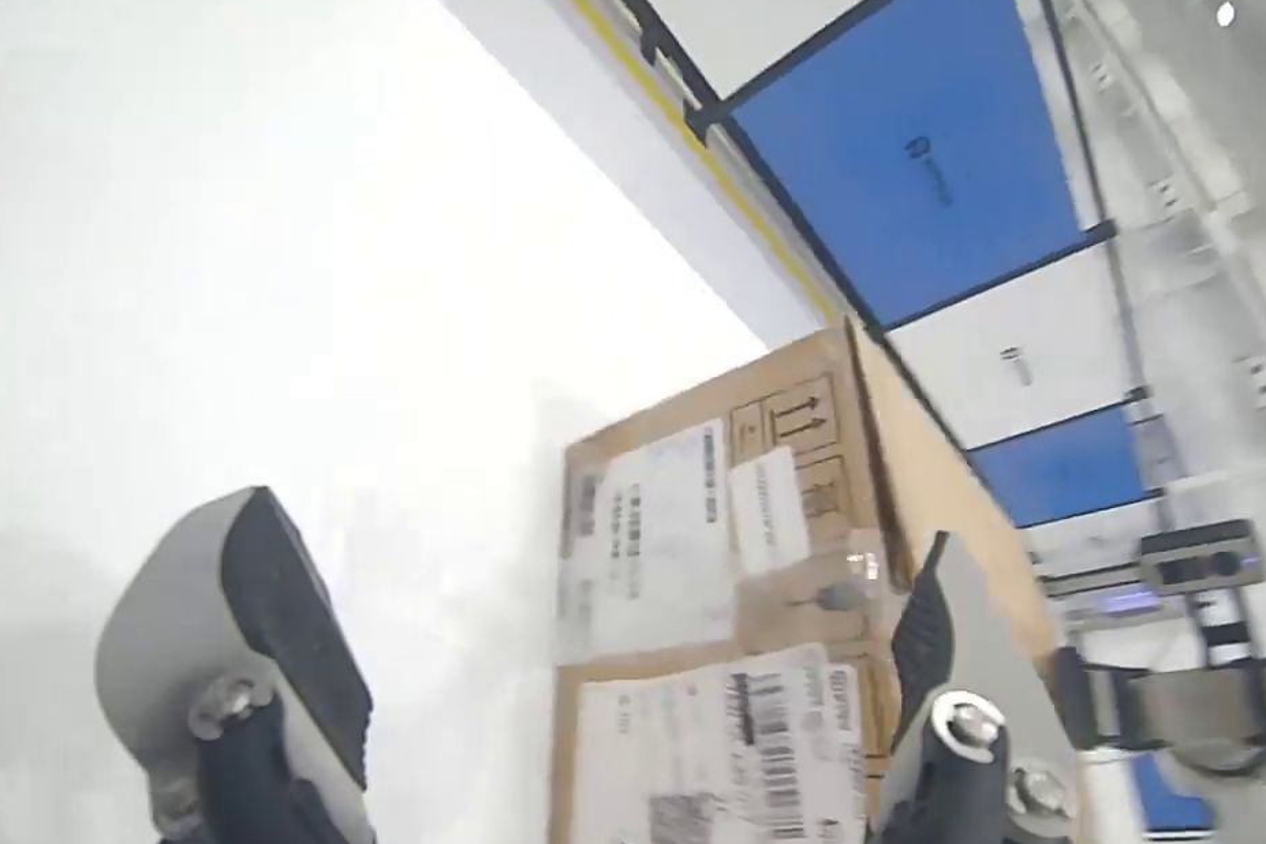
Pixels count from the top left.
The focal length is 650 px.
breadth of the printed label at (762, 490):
26 millimetres
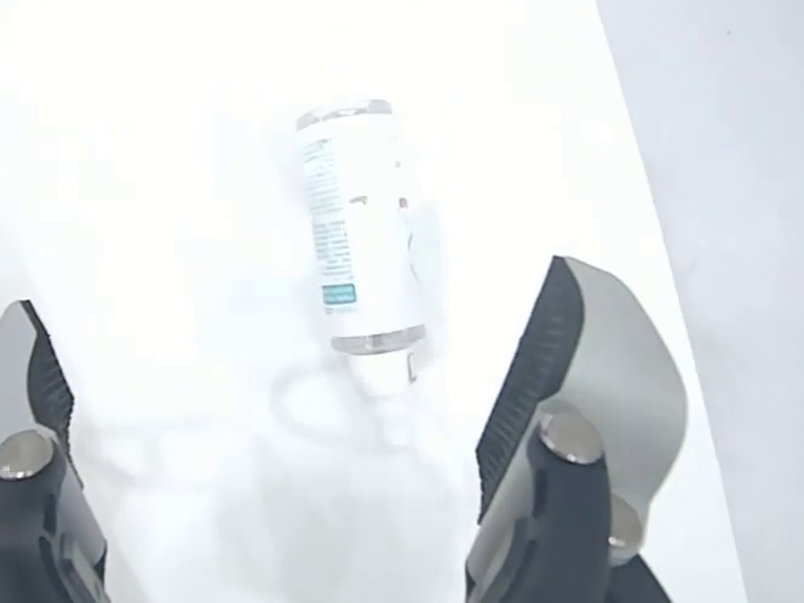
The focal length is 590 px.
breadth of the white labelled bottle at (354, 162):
36 millimetres
